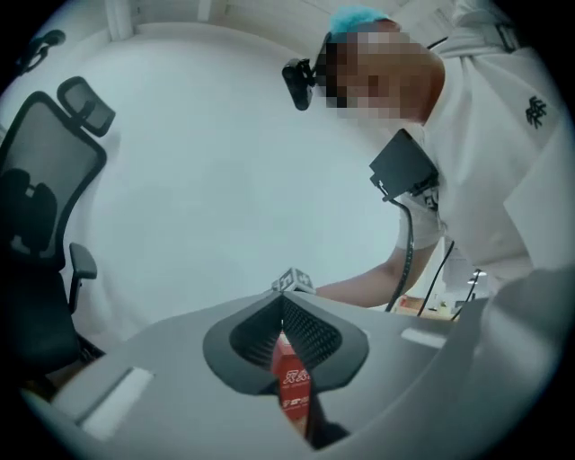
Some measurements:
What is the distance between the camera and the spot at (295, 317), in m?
0.089 m.

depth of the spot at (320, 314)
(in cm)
7.0 cm.

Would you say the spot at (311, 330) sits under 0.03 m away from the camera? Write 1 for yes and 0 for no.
0

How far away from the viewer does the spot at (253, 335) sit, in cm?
7.0 cm.

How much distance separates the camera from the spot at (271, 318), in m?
0.091 m.

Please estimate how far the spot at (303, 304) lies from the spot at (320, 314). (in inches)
0.7 in.

